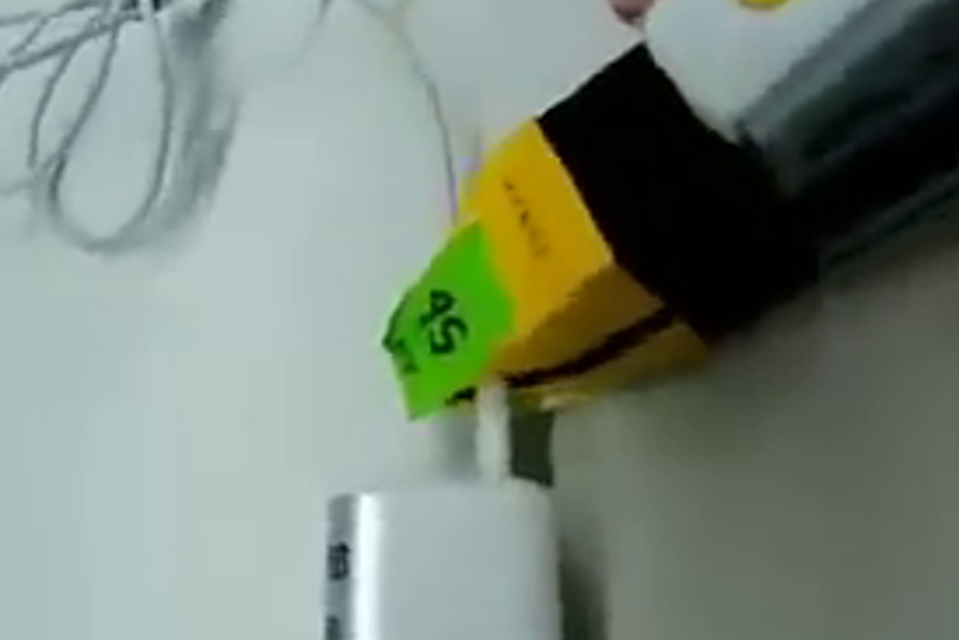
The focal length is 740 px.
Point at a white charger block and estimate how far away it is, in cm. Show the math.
Position in the image: (439, 631)
Edges: (327, 615), (558, 615)
Span in the image = 558 − 327 = 231 px
Physical span ≈ 3.2 cm
Distance = focal length × physical span ÷ span in the image = 740 × 3.2 ÷ 231 = 10.3 cm
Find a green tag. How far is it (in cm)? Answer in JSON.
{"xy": [449, 326], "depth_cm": 11.8}
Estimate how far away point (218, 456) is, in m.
0.145
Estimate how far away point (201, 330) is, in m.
0.153
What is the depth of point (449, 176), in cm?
16.1
